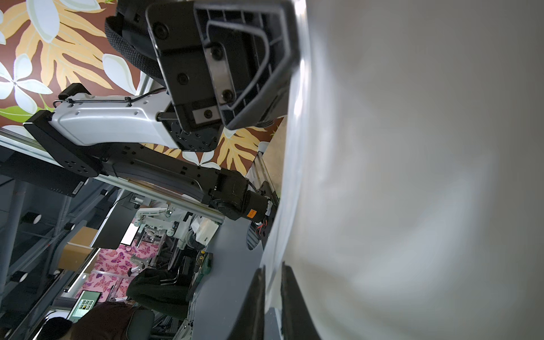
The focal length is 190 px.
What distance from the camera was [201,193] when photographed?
38.2cm

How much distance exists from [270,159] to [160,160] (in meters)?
0.326

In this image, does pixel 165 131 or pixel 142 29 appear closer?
pixel 142 29

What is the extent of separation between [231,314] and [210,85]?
481 millimetres

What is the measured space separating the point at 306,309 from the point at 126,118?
0.290m

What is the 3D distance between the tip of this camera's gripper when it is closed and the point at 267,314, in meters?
0.302

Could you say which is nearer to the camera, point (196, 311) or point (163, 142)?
point (163, 142)

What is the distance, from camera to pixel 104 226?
0.831 meters

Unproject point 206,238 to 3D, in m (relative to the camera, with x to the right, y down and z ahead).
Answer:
(-0.258, 0.261, 0.770)

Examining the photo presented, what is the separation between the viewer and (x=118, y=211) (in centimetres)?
87.6

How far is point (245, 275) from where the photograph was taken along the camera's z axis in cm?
45.5

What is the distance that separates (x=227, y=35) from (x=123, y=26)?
0.129m

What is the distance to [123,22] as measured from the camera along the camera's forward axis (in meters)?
0.161

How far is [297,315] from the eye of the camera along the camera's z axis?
0.065 metres

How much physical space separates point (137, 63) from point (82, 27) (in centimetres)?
51.9

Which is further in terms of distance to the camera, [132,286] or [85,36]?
[132,286]

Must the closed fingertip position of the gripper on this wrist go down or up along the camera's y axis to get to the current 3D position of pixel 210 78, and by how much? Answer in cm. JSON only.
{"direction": "up", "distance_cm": 10.6}

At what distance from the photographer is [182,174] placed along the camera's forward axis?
0.374m

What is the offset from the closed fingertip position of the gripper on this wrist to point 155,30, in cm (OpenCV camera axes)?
(-6.5, -12.3, 1.1)

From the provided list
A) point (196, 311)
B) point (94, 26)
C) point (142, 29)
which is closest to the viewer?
point (142, 29)

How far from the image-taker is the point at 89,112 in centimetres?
25.3

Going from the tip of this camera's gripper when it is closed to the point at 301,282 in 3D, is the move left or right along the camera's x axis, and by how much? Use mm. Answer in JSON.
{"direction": "right", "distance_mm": 20}

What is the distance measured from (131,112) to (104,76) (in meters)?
0.454

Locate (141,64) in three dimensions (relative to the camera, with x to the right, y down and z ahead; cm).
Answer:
(-13.1, -9.9, 19.4)

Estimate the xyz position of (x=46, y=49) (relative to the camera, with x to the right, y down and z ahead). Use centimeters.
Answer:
(-58.2, -29.1, 49.5)

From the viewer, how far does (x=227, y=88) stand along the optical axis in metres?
0.117

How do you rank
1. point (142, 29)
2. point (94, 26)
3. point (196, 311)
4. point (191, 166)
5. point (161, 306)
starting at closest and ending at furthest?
point (142, 29)
point (191, 166)
point (94, 26)
point (196, 311)
point (161, 306)
